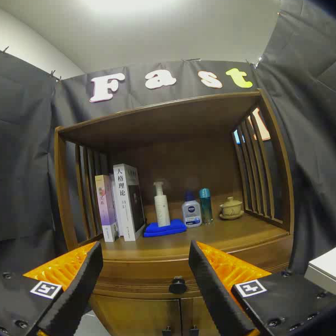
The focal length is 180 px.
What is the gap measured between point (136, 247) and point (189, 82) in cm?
129.9

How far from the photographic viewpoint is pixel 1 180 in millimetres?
647

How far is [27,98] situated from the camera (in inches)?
36.28

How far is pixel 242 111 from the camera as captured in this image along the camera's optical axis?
513 mm

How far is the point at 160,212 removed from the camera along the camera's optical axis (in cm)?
63.8

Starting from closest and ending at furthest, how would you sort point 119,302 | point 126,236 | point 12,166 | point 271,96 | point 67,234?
point 119,302 → point 67,234 → point 126,236 → point 12,166 → point 271,96

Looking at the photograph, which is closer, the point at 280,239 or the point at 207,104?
the point at 280,239

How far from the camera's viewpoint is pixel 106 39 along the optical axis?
4.470 feet

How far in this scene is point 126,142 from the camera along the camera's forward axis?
2.213ft

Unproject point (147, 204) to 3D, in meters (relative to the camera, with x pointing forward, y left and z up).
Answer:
(0.750, 0.086, -0.176)

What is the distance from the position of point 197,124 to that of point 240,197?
39.6 cm

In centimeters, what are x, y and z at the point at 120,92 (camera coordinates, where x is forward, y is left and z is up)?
(125.6, 35.0, 67.4)

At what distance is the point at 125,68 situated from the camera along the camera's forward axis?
1.323 m

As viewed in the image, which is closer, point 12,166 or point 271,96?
point 12,166

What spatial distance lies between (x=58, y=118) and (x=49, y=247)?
3.332ft

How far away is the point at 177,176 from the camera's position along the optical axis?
2.495 feet

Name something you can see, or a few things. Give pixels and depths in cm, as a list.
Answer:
- countertop [233, 236]: 44.2 cm
- slim teal bottle [206, 205]: 64.6 cm
- folded blue cloth [165, 228]: 58.3 cm
- dark round drawer knob [177, 285]: 28.4 cm
- white pump bottle [161, 205]: 64.3 cm

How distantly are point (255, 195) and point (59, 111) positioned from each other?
1374mm
